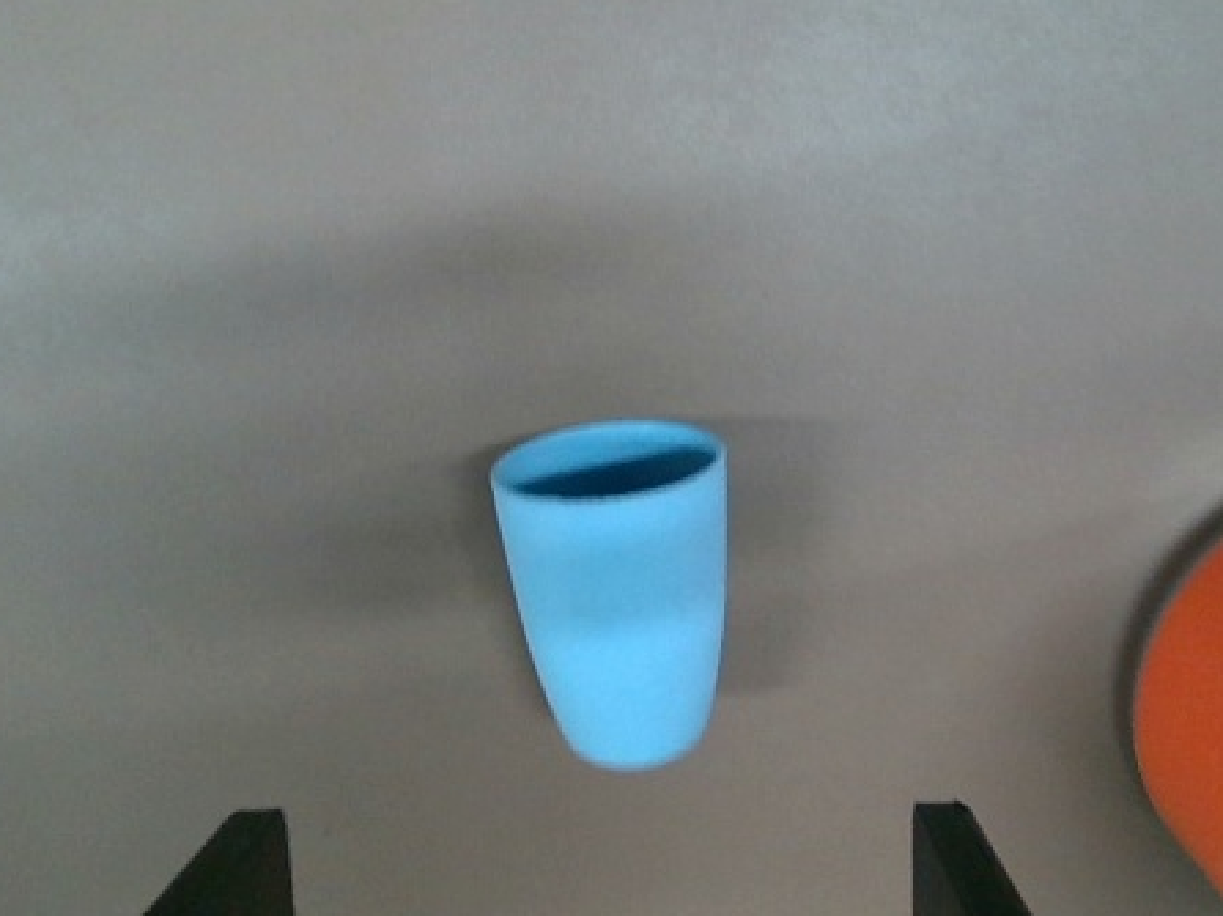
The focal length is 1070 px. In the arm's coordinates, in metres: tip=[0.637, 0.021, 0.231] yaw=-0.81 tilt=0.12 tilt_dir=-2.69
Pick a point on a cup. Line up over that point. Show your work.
Cup: at (607, 508)
Where the gripper would land: (653, 503)
Error right in the image ~ -0.014 m
Error up in the image ~ 0.000 m
Image right, in the arm's axes = (cos(yaw), sin(yaw)) = (cos(-0.81), sin(-0.81)) = (0.689, -0.724)
Image up, in the arm's axes = (-sin(yaw), cos(yaw)) = (0.724, 0.689)
Move = error right * image right + error up * image up = -0.014 * (0.689, -0.724) + 0.000 * (0.724, 0.689) = (-0.010, 0.010) m
New position = tip + move = (0.637, 0.021) + (-0.010, 0.010) = (0.627, 0.031) m
Length of the move = sqrt((-0.010)**2 + 0.010**2) = 0.014 m
Lined up before the move (within 0.02 m)? 0.014 < 0.02, so yes
